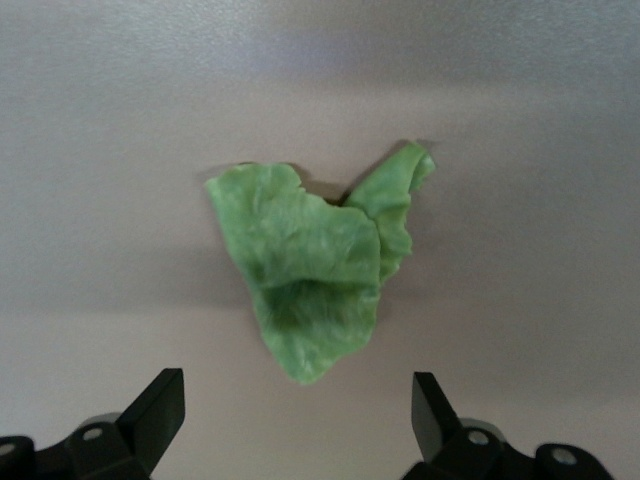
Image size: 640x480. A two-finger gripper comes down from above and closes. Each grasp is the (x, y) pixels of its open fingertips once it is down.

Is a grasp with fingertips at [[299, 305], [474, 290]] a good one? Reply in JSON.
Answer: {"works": false, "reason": "finger_hits_object"}

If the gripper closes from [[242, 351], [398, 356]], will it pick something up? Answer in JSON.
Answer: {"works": false, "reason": "slips"}

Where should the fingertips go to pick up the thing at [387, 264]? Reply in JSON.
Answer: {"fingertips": [[241, 294], [415, 266]]}

